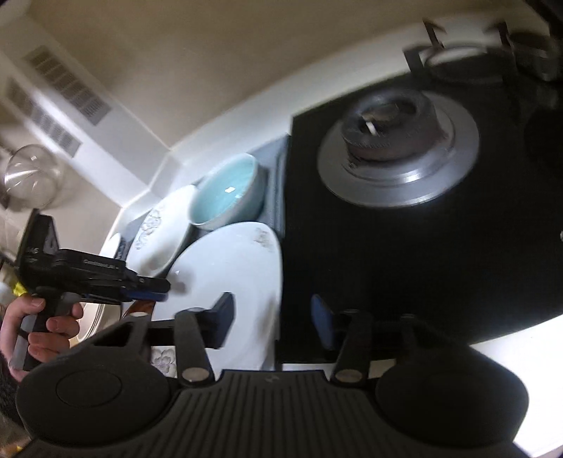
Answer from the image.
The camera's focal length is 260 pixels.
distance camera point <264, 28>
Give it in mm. approx. 380 mm
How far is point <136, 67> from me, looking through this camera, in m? approx. 0.449 m
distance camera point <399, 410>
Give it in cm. approx. 4.2 cm
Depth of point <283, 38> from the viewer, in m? approx. 0.395 m
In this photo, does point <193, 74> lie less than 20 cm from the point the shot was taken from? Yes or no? no
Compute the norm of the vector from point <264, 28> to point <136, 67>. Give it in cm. approx. 30.5 cm
